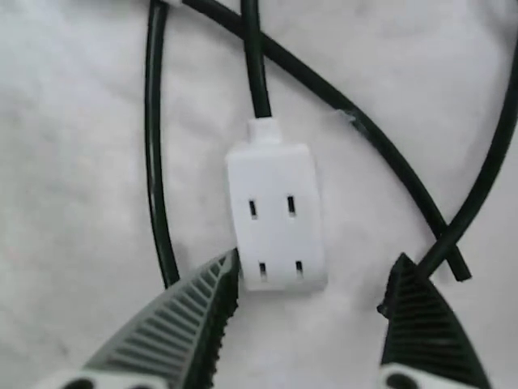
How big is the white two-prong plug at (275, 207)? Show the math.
Physical size: about 6.2 cm
Endpoints: (267, 118), (283, 289)
Size in the image = sqrt((283 - 267)^2 + (289 - 118)^2) = 172 px
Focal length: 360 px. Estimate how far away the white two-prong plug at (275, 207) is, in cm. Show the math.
Depth = focal length * physical size / size in the image = 360 * 6.2 / 172 = 13.0 cm
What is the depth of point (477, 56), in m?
0.115
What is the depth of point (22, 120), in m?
0.130
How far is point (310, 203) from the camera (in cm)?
12.4
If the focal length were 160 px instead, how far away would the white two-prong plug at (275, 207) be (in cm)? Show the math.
Depth = focal length * physical size / size in the image = 160 * 6.2 / 172 = 5.8 cm
